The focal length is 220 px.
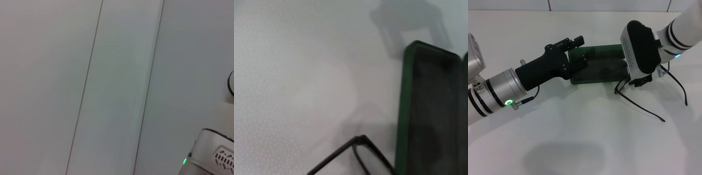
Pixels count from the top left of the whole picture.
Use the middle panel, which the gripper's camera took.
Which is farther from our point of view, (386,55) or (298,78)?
(386,55)

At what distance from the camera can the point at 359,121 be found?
20.1 centimetres

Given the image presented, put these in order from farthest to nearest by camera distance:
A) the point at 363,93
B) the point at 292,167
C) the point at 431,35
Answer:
the point at 431,35 > the point at 363,93 > the point at 292,167

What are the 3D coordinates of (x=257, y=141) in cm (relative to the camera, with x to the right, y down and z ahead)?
(-7.2, 4.0, 16.7)

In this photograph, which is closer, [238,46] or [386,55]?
[238,46]

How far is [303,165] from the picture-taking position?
176 mm

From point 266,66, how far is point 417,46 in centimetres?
15.3

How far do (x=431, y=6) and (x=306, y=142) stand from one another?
207mm

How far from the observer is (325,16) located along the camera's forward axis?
0.677 feet

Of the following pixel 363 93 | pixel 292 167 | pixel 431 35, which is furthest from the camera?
pixel 431 35

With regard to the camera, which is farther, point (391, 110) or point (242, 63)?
point (391, 110)

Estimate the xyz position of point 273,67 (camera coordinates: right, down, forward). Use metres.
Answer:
(-0.065, -0.017, 0.182)

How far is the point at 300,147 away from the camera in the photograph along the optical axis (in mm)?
177

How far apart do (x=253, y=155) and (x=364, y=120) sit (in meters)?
0.094

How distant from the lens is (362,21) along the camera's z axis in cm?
22.0

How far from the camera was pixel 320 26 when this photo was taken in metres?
0.203

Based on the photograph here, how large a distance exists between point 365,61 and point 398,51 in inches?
1.64

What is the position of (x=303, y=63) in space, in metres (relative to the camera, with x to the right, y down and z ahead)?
(-0.043, -0.022, 0.191)

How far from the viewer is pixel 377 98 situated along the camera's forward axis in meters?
0.212

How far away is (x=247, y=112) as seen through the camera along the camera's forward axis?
0.551 feet

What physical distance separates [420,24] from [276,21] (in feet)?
0.508

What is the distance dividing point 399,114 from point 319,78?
8.7cm

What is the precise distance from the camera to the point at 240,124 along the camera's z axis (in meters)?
0.164
